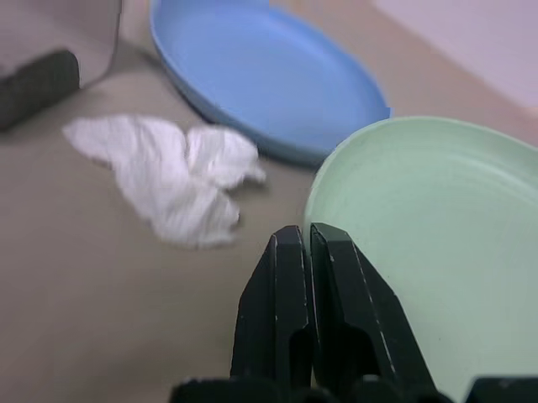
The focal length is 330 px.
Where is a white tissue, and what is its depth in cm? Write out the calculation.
Position in the image: (172, 175)
Endpoints: (153, 228), (168, 122)
Apparent size = √((168 - 153)² + (228 - 122)²) = 107 px
Real size ≈ 4.8 cm
Depth = focal length · real size / apparent size = 330 · 4.8 / 107 = 14.8 cm
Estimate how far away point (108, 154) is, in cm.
14.9
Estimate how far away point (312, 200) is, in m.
0.11
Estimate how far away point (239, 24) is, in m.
0.28
